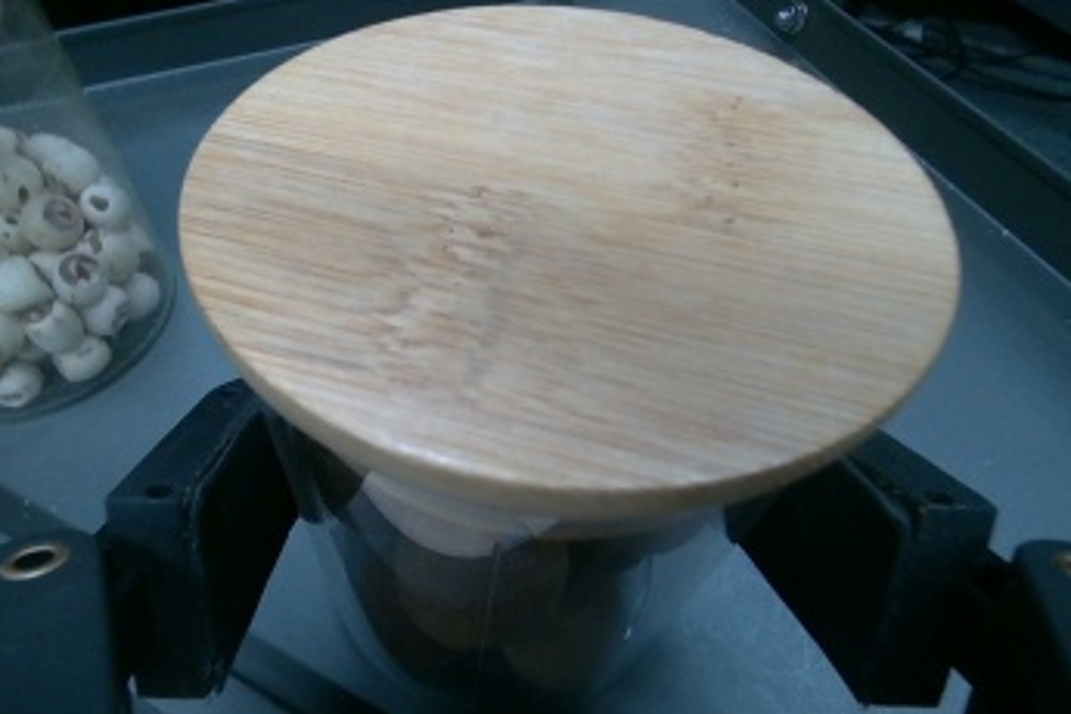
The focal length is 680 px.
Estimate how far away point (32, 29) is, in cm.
11.7
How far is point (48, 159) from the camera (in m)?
0.124
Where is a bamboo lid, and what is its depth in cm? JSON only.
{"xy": [569, 249], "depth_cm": 5.1}
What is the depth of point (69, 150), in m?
0.129
